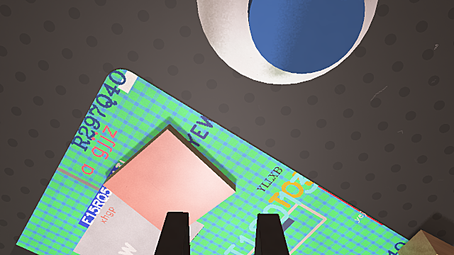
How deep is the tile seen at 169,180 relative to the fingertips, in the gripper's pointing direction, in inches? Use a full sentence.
The remaining forward travel before the fingers are even with the tile seen at 169,180 is 5.6 in.
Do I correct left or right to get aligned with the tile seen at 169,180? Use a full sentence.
For alignment with the tile seen at 169,180, the direction of travel is left.
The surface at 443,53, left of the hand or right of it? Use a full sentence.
From the hand's current position, the surface at 443,53 is to the right.
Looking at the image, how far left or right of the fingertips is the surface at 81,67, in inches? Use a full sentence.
Compared with the fingertips, the surface at 81,67 sits off to the side by 3.8 in to the left.
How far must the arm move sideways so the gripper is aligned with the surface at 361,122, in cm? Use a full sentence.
Lining my fingers up with the surface at 361,122 takes a sideways move of 9.5 cm to the right.
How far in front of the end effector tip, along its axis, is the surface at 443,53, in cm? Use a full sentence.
The forward distance from the fingertips along the gripper's axis to the surface at 443,53 is 15.0 cm.
